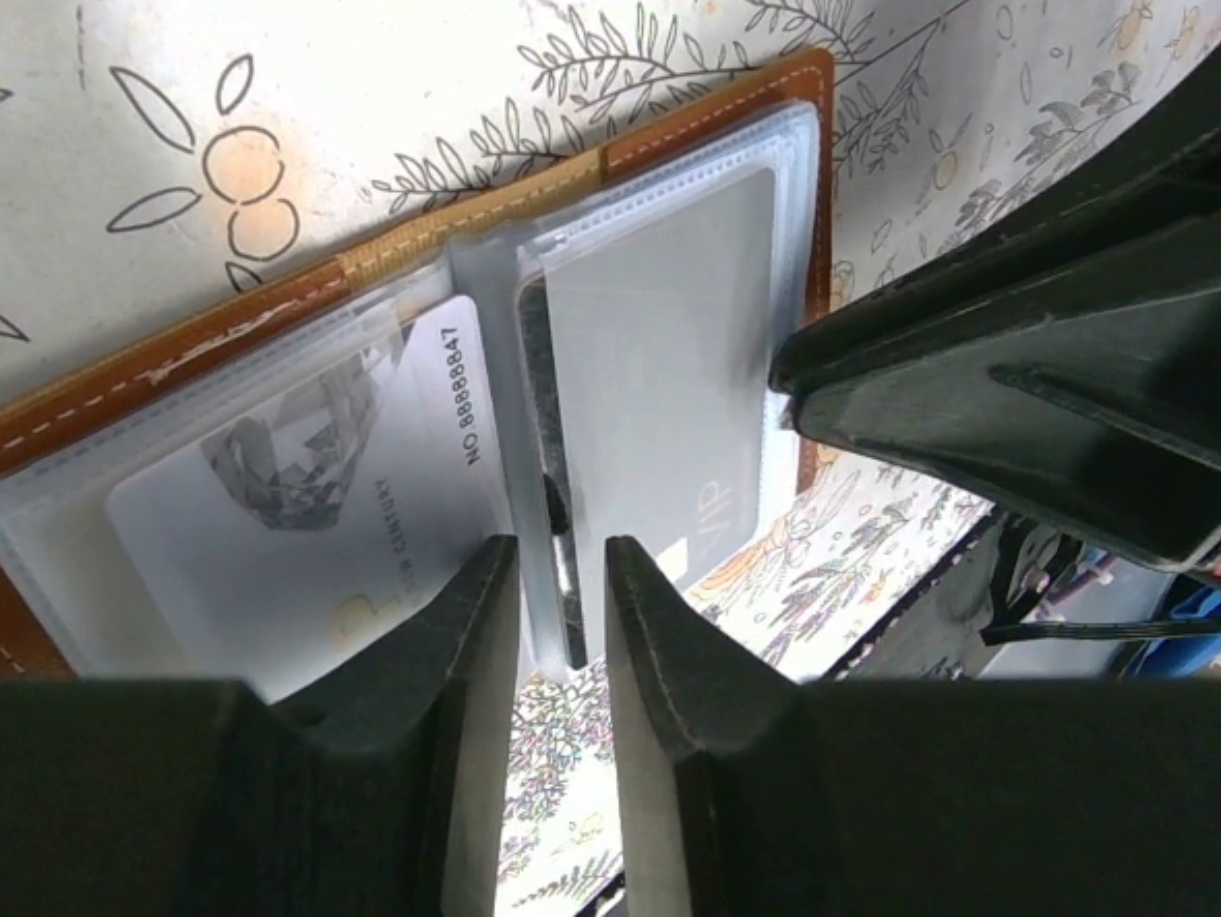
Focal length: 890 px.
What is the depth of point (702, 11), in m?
0.14
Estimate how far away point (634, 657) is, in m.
0.10
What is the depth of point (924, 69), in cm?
18.7
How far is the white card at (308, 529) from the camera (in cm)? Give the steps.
Physical size ≈ 5.0 cm
Edge pixels: (162, 611), (491, 428)
Size in the image = √((491 − 162)² + (611 − 428)²) = 376 px
Distance from the camera = focal length × physical size / size in the image = 890 × 5.0 / 376 = 11.8 cm
